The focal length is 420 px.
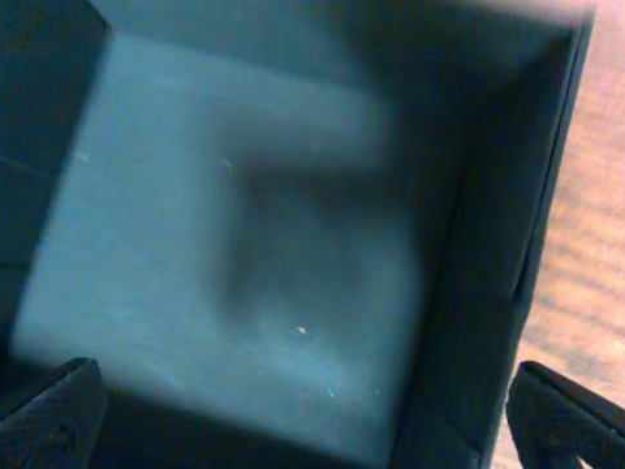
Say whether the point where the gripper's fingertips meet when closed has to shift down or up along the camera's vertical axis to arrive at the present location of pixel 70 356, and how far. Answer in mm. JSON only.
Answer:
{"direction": "down", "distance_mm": 20}

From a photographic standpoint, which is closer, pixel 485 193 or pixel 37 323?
pixel 485 193

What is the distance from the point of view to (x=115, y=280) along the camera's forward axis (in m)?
0.186

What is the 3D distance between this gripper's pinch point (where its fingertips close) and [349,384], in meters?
0.094

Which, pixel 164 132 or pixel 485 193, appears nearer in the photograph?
pixel 485 193

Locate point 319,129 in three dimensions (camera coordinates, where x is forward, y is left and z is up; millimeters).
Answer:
(192, -3, 47)

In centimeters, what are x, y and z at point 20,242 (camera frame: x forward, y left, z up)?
(17.7, 12.6, -0.4)

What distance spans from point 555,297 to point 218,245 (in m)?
0.150

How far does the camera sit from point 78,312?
18.4 centimetres

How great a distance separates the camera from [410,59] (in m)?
0.167

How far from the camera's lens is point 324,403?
181mm

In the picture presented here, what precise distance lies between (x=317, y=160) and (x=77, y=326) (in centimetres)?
12.9

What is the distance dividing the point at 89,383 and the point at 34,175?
4.87 inches

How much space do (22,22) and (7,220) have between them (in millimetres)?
78

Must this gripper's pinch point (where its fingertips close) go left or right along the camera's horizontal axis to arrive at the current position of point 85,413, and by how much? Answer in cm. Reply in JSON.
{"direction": "left", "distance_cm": 4.5}

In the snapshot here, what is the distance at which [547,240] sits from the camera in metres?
0.188

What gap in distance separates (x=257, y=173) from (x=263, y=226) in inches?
0.94

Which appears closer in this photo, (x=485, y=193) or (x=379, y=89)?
(x=485, y=193)

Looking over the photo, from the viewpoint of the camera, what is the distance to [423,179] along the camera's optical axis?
19.0 cm

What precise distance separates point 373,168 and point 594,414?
5.33 inches

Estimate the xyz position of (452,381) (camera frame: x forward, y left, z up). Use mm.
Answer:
(144, -47, -50)

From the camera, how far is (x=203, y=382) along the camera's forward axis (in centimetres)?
18.2

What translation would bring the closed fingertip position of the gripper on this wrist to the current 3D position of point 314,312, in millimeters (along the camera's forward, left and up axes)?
(90, -4, 0)

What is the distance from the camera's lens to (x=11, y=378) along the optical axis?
0.586ft

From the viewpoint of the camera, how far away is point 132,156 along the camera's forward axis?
0.191m
